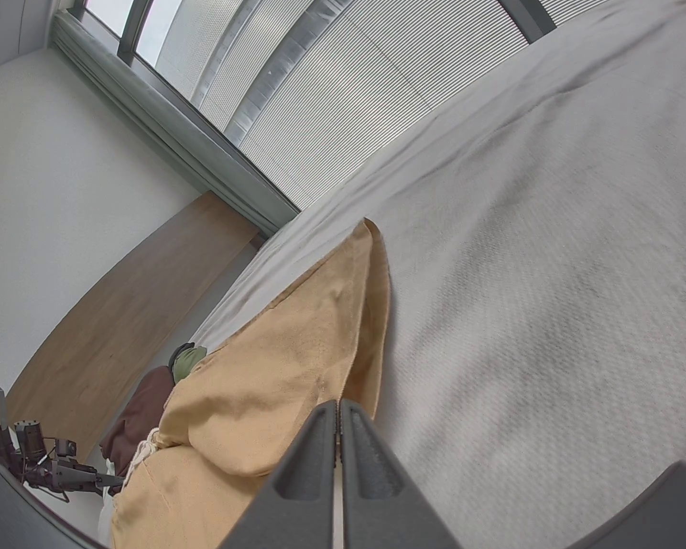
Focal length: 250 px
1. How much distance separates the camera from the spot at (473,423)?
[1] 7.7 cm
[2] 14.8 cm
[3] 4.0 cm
[1] 7.7 cm
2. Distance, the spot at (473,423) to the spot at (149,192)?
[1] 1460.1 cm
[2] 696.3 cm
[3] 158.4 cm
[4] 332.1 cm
[3] 158.4 cm
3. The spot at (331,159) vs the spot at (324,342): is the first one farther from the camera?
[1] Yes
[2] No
[1] Yes
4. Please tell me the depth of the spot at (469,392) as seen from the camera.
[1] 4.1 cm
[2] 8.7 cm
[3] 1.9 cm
[2] 8.7 cm
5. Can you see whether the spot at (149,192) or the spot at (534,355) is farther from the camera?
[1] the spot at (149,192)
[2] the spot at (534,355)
[1] the spot at (149,192)
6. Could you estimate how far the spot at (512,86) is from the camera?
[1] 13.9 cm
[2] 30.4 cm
[2] 30.4 cm
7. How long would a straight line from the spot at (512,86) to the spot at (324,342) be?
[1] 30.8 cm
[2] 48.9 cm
[2] 48.9 cm
